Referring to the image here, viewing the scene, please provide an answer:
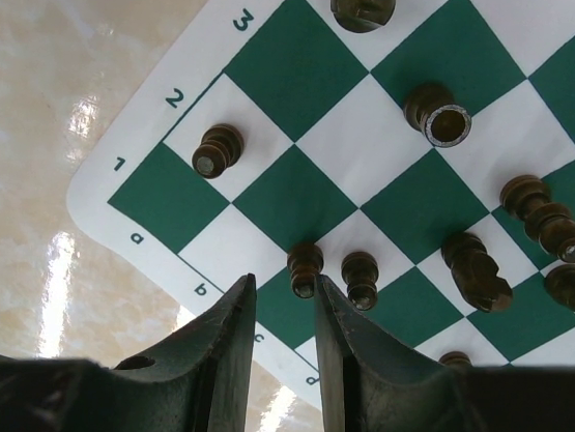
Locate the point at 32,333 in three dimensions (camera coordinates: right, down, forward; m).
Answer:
(-0.136, 0.062, 0.214)

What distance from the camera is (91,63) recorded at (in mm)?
153

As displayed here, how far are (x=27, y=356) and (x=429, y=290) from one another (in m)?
0.22

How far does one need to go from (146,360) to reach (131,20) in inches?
4.85

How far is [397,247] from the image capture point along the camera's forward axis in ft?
0.56

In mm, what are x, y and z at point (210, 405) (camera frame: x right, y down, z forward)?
(-12, 29, 62)

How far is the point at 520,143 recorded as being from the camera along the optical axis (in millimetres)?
148

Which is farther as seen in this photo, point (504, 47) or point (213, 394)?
point (504, 47)

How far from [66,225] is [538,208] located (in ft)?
0.63

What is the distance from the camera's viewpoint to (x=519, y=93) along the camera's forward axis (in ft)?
0.46

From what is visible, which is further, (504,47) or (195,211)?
(195,211)

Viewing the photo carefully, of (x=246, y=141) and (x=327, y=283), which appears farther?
(x=246, y=141)

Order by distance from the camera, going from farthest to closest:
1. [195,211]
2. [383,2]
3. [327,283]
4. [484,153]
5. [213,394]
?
1. [195,211]
2. [484,153]
3. [327,283]
4. [383,2]
5. [213,394]

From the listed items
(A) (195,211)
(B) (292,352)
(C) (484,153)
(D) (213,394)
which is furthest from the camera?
(B) (292,352)

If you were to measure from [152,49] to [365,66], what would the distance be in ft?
0.25

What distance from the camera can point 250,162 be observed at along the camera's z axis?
161 millimetres

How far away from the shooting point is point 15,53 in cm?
15.4

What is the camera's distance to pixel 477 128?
0.15 metres

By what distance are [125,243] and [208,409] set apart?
0.454ft

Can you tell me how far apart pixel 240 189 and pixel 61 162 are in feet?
0.25

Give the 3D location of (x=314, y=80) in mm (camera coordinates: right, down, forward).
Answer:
(10, -48, 146)

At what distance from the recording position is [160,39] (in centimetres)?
14.7

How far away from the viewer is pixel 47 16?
148mm
